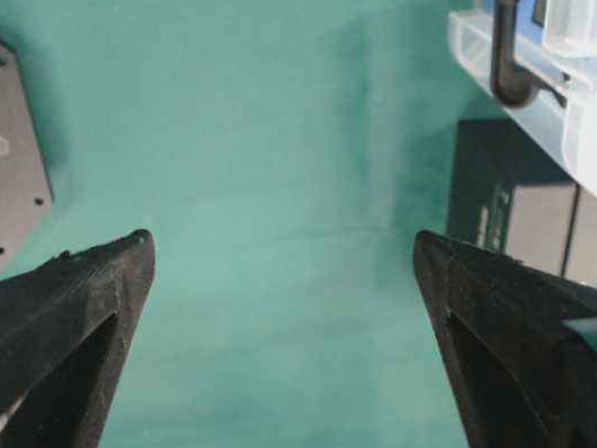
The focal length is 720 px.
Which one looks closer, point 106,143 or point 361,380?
point 106,143

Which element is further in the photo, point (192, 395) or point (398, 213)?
point (192, 395)

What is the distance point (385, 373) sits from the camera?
0.510 m

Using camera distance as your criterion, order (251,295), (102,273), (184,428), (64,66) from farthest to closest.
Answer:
(184,428) → (251,295) → (64,66) → (102,273)

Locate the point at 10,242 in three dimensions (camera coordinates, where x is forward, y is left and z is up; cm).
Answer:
(41.1, 16.6, -1.0)

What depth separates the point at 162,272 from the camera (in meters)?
0.445

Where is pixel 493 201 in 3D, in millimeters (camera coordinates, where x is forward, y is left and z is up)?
(380, -101, 12)

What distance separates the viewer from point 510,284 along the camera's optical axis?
4.74 inches

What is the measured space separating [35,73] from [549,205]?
272 millimetres

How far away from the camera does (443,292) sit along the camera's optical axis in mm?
143

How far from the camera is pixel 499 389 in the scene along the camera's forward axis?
132 mm

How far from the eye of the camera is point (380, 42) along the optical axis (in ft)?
1.292

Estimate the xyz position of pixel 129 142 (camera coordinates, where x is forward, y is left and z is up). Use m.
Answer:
(0.401, 0.094, 0.046)

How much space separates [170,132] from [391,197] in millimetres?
138

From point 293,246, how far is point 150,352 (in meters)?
0.120

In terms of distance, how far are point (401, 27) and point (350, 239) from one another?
0.437ft

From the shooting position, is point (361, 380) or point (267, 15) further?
point (361, 380)

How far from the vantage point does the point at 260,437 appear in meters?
0.523

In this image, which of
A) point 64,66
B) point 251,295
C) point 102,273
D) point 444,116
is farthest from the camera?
point 251,295

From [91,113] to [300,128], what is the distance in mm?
116

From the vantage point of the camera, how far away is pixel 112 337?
142 mm

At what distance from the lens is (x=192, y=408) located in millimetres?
502

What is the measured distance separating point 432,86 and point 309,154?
80mm
